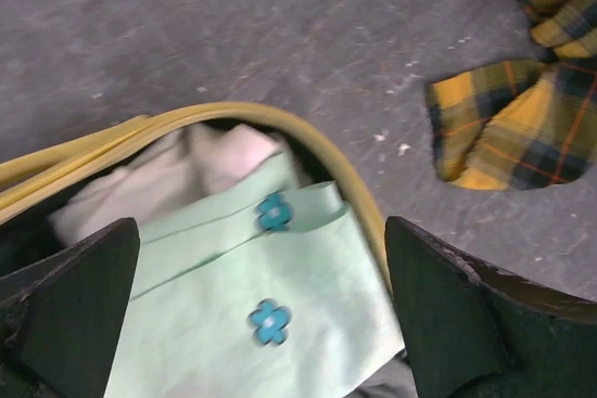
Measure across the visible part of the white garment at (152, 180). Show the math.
True size ≈ 13.4 cm
Endpoints: (52, 225), (261, 133)
Size in the image = sqrt((261 - 52)^2 + (225 - 133)^2) = 228 px
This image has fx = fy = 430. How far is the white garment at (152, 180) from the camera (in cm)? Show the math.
Distance = focal length * true size / size in the image = 430 * 13.4 / 228 = 25.3 cm
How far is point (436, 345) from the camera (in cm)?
10.3
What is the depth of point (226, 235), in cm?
23.6
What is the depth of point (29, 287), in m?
0.086
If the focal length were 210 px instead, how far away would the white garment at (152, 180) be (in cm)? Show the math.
Distance = focal length * true size / size in the image = 210 * 13.4 / 228 = 12.3 cm
